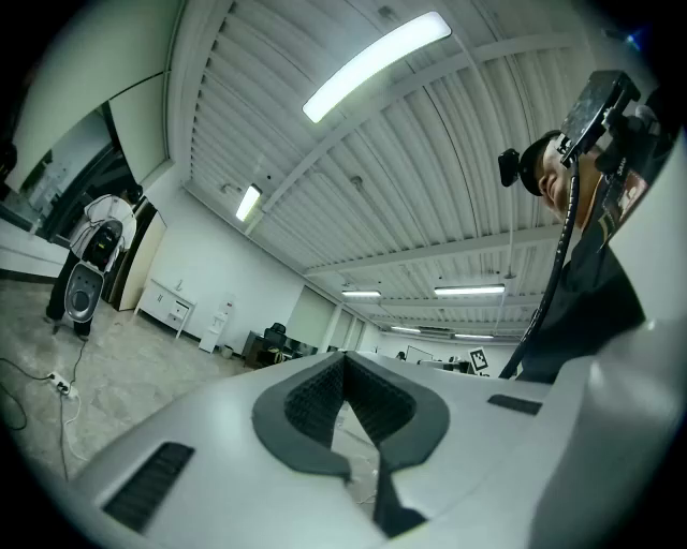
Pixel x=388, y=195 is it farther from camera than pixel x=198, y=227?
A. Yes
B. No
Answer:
B
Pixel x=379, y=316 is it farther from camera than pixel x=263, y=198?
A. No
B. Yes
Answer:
B
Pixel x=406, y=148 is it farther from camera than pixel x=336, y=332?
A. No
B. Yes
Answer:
A
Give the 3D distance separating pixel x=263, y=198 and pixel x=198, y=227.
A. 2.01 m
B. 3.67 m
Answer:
A
